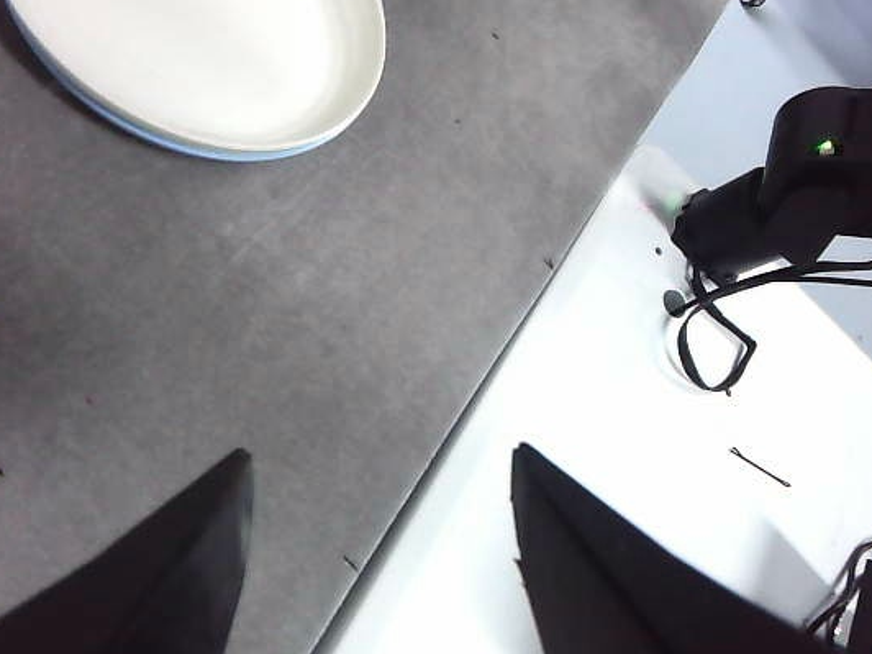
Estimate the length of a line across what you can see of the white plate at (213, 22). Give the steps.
Actual span ≈ 19.2 cm
Opposite edges: (20, 27), (384, 27)
Apparent span = 384 − 20 = 364 px
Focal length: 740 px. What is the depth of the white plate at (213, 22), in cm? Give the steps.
Depth = focal length × actual span / apparent span = 740 × 19.2 / 364 = 39.0 cm
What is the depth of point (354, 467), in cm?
36.7
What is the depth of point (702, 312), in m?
0.515
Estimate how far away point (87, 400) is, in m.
0.320
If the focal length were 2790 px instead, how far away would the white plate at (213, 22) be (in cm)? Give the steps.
Depth = focal length × actual span / apparent span = 2790 × 19.2 / 364 = 147.2 cm
